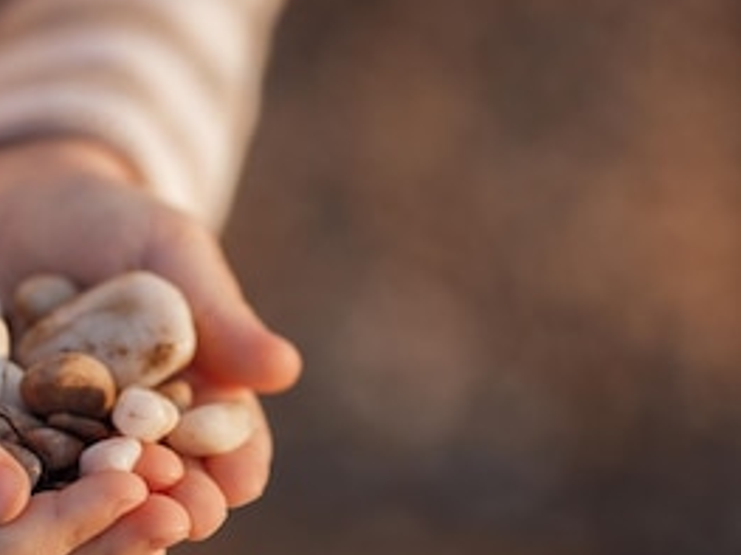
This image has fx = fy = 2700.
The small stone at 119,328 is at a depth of 54.0 centimetres.
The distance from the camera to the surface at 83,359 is 53.6 centimetres.
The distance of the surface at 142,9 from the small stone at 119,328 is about 12.6 centimetres.
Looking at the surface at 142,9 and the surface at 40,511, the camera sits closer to the surface at 40,511.
